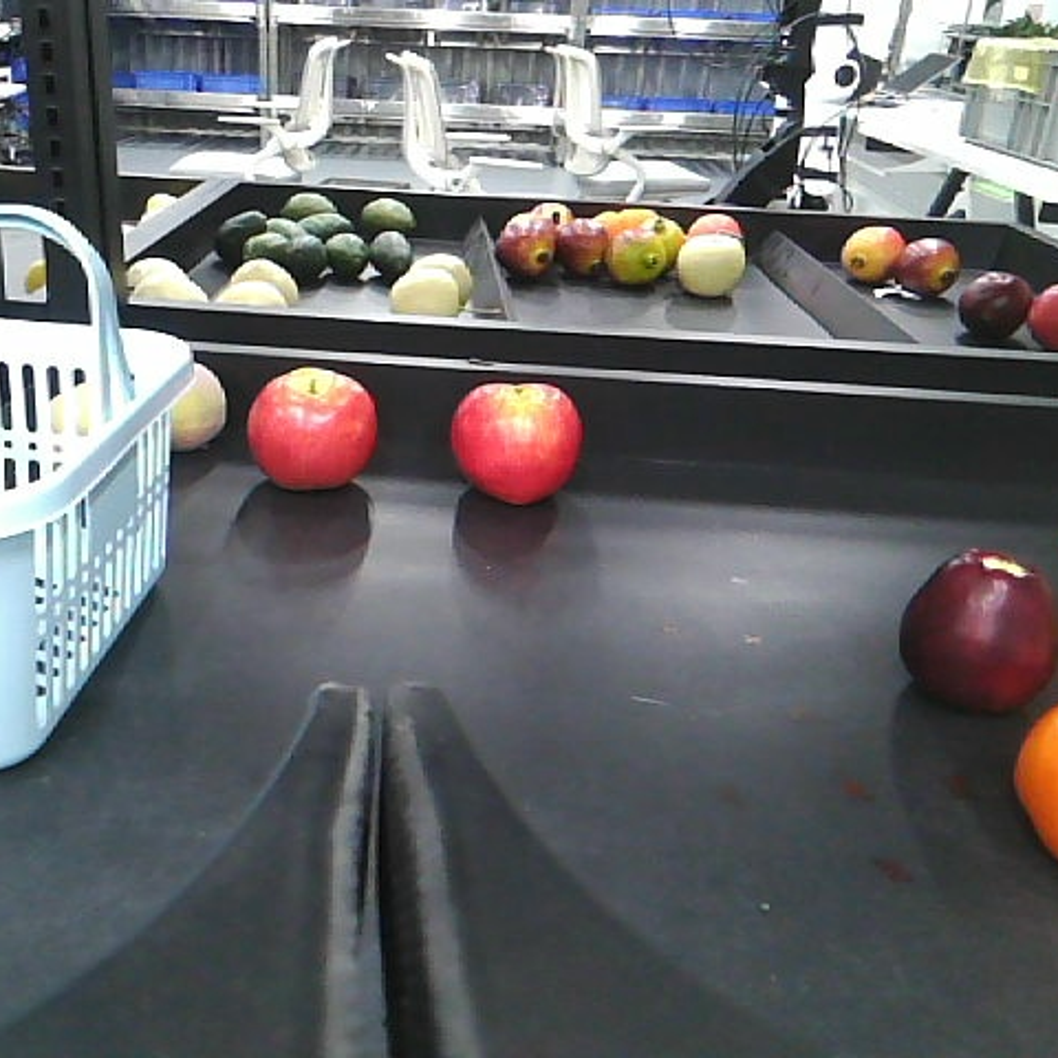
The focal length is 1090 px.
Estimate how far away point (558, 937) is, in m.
0.072
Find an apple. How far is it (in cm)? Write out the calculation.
Location: (309, 428)
Opposite edges: (247, 428), (375, 428)
Span in the image = 375 - 247 = 128 px
True span ≈ 9.6 cm
Depth = focal length * true span / span in the image = 1090 * 9.6 / 128 = 81.8 cm
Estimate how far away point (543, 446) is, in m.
0.791
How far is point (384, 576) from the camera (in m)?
0.722
